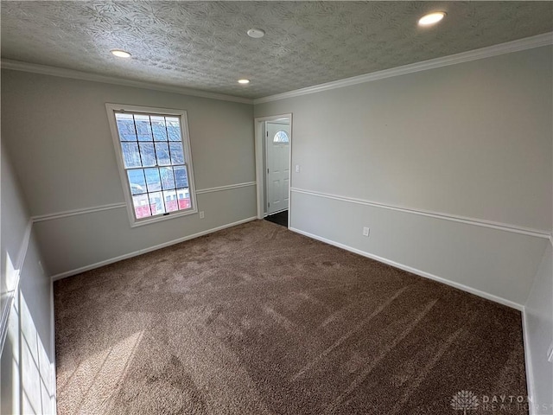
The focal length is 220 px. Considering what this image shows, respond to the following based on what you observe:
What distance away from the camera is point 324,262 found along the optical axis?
9.89 ft

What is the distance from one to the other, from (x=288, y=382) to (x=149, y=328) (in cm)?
130

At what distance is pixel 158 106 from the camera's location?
310cm

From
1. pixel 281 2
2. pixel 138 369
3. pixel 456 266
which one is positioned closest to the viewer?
pixel 281 2

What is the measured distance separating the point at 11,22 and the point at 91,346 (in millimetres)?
2359

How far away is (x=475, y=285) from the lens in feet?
7.63

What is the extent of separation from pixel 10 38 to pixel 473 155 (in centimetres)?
398

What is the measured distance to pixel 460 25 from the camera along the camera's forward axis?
5.09ft

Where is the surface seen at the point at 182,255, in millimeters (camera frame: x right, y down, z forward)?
(-1376, 704, 3258)

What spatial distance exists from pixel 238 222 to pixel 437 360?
3571 mm

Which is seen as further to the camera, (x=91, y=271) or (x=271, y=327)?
(x=91, y=271)

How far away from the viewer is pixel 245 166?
4.36 m

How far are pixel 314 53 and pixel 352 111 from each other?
114cm

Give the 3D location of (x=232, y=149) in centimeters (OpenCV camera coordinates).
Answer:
(-81, -106, 405)

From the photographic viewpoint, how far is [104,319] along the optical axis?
6.76ft

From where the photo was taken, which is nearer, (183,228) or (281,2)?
(281,2)

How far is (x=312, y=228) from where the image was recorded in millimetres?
3812

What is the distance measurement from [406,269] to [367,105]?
6.91ft

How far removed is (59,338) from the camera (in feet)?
6.07

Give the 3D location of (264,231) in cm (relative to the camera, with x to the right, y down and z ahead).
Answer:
(-22, 44, 414)

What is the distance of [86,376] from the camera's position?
5.11 feet

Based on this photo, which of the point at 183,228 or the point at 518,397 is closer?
the point at 518,397

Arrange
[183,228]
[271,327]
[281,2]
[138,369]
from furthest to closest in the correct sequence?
[183,228]
[271,327]
[138,369]
[281,2]
